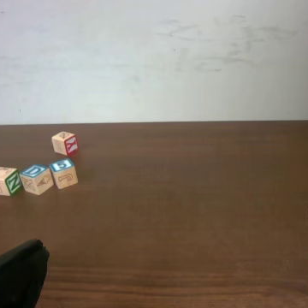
Prompt: Looking at this photo, is pixel 170,219 farther from the camera than pixel 33,109? Yes or no?
Response: No.

Prompt: Please tell me the depth of the white wall located at 162,59 as seen from the camera. (Unit: metres)
Response: 0.575

Prompt: For the log: distance between pixel 170,219 and the white wall located at 162,59? (Unit: metres)
Response: 0.353

Prompt: Guess how far pixel 121,110 is from the lens. (Unit: metres)
Response: 0.639

Prompt: Tell me the distance between the camera and pixel 135,130. (Unit: metres)
Response: 0.610

Prompt: I'd like the distance from the camera to pixel 63,69. (Unit: metres)
Response: 0.600

Prompt: What is the depth value of pixel 174,14? (Unit: metres)
Response: 0.531

Prompt: Quick one: depth of pixel 20,125? (Unit: metres)
Response: 0.667

